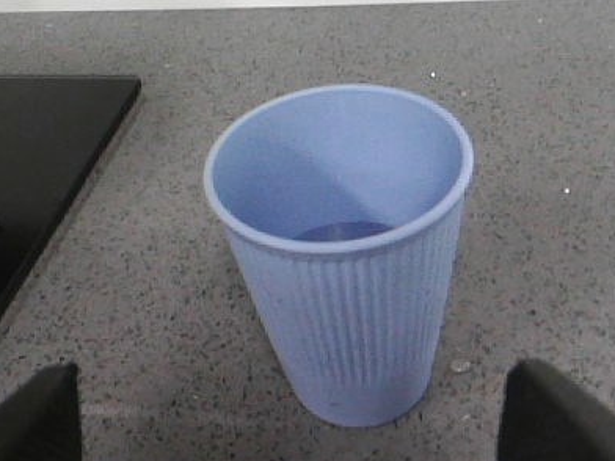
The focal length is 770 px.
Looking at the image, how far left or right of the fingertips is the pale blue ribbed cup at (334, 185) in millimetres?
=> right: 14 millimetres
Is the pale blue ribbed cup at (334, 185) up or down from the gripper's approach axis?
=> down
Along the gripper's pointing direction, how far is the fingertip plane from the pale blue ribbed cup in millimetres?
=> 170 millimetres
